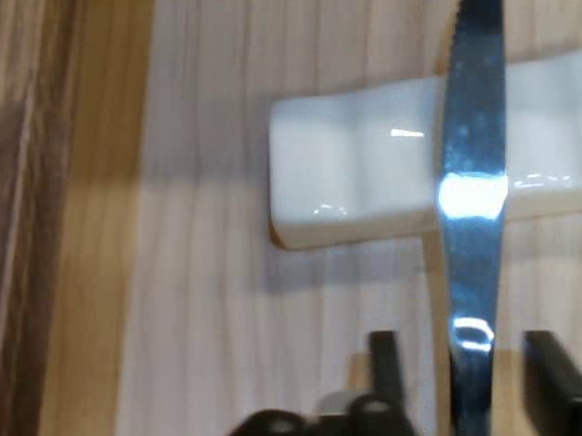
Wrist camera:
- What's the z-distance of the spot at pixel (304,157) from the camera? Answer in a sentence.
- Seen from the camera, the spot at pixel (304,157) lies at a depth of 24.1 cm.
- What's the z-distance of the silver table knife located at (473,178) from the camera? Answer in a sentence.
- Seen from the camera, the silver table knife located at (473,178) lies at a depth of 22.5 cm.
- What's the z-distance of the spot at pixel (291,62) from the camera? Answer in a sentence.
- Seen from the camera, the spot at pixel (291,62) lies at a depth of 27.3 cm.
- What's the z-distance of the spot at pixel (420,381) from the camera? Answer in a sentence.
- Seen from the camera, the spot at pixel (420,381) lies at a depth of 23.6 cm.
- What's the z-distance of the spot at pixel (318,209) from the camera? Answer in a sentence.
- Seen from the camera, the spot at pixel (318,209) lies at a depth of 23.5 cm.
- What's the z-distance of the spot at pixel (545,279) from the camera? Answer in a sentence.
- Seen from the camera, the spot at pixel (545,279) lies at a depth of 23.6 cm.
